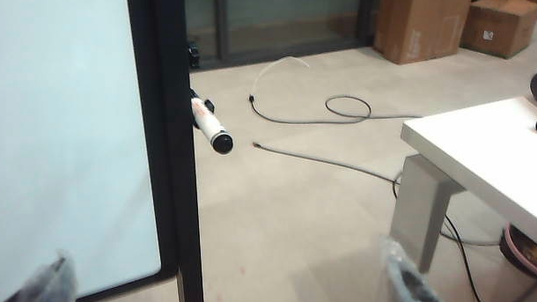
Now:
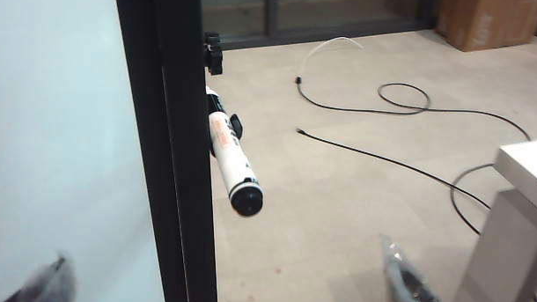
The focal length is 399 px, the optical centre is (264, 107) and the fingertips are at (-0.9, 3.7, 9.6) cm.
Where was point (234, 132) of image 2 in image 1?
[208, 109]
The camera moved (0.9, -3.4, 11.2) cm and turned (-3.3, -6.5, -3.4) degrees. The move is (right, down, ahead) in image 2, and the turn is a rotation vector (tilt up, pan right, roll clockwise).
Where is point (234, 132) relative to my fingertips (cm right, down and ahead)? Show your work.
In image 1: (208, 109)
Lens distortion: small
Without the rotation = (208, 109) rotated by (3.3, 6.5, 3.4) degrees = (254, 84)
Shift in y = 84 - 132 = -48 px
Pixels from centre = 84 - 107 = -23 px
Depth = (focal length × move down - pixels from centre × move ahead) / shift = (399 × (-3.4) - (-23) × 11.2) / (-48) = (-1356.6 - (-257.6)) / (-48) = -1099 / (-48) = 22.9 cm
Right of the camera = (x - centre x) × depth / focal length = (234 - 264) × 22.9 / 399 = -1.7 cm
Down from the camera = (y - centre y) × depth / focal length = (132 - 107) × 22.9 / 399 = 1.4 cm
From the fingertips = (right, down, depth) - fingertips = (-1.7, 1.4, 22.9) - (-0.9, 3.7, 9.6) = (-0.8, -2.3, 13.3) cm
Between the fingers? no
